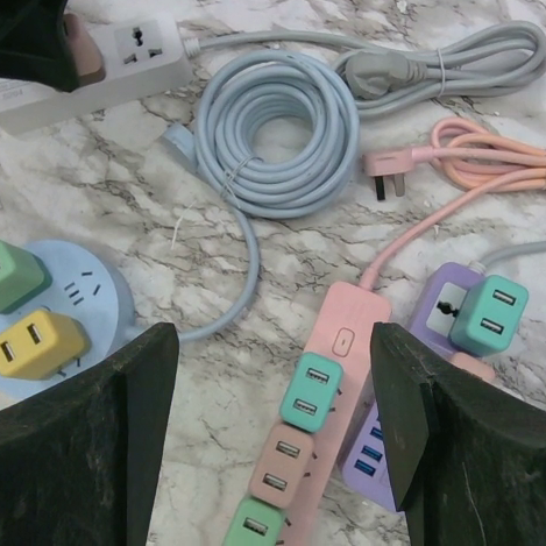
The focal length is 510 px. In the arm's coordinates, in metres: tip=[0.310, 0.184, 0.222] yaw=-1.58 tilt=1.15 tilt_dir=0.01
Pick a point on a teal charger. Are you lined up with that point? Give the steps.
Teal charger: at (310, 395)
Going straight down, the gripper lands at: (293, 368)
Offset right in the image ~ 0.008 m
Offset up in the image ~ -0.014 m
Image right, in the arm's axes = (cos(yaw), sin(yaw)) = (cos(-1.58), sin(-1.58)) = (-0.009, -1.000)
Image up, in the arm's axes = (-sin(yaw), cos(yaw)) = (1.000, -0.009)
Move = offset right * image right + offset up * image up = 0.008 * (-0.009, -1.000) + (-0.014) * (1.000, -0.009) = (-0.014, -0.008) m
Target = tip + move = (0.310, 0.184) + (-0.014, -0.008) = (0.296, 0.176) m
Length of the move = sqrt((-0.014)**2 + (-0.008)**2) = 0.016 m
Lined up (within 0.02 m)? 0.016 < 0.02, so yes
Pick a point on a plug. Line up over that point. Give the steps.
Plug: at (1, 275)
Going straight down, the gripper lands at: (293, 368)
Offset right in the image ~ -0.173 m
Offset up in the image ~ 0.056 m
Image right, in the arm's axes = (cos(yaw), sin(yaw)) = (cos(-1.58), sin(-1.58)) = (-0.009, -1.000)
Image up, in the arm's axes = (-sin(yaw), cos(yaw)) = (1.000, -0.009)
Move = offset right * image right + offset up * image up = -0.173 * (-0.009, -1.000) + 0.056 * (1.000, -0.009) = (0.058, 0.172) m
Target = tip + move = (0.310, 0.184) + (0.058, 0.172) = (0.368, 0.356) m
Length of the move = sqrt(0.058**2 + 0.172**2) = 0.182 m
Lined up already (within 0.02 m)? 0.182 >= 0.02, so no
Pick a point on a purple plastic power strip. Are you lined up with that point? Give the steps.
Purple plastic power strip: at (364, 467)
Going straight down, the gripper lands at: (293, 368)
Offset right in the image ~ 0.041 m
Offset up in the image ~ -0.057 m
Image right, in the arm's axes = (cos(yaw), sin(yaw)) = (cos(-1.58), sin(-1.58)) = (-0.009, -1.000)
Image up, in the arm's axes = (-sin(yaw), cos(yaw)) = (1.000, -0.009)
Move = offset right * image right + offset up * image up = 0.041 * (-0.009, -1.000) + (-0.057) * (1.000, -0.009) = (-0.057, -0.040) m
Target = tip + move = (0.310, 0.184) + (-0.057, -0.040) = (0.253, 0.144) m
Length of the move = sqrt((-0.057)**2 + (-0.040)**2) = 0.070 m
Lined up (within 0.02 m)? 0.070 >= 0.02, so no
